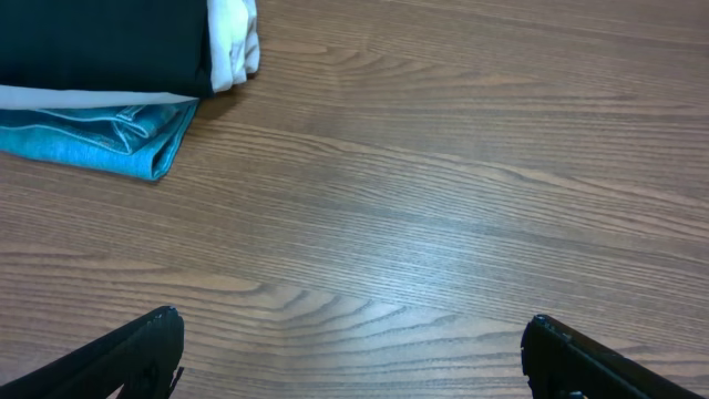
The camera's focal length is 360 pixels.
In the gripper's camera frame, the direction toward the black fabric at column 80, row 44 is up.
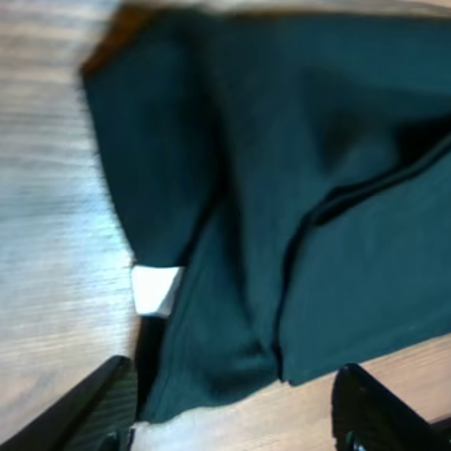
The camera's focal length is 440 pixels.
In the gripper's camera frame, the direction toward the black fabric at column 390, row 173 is up.
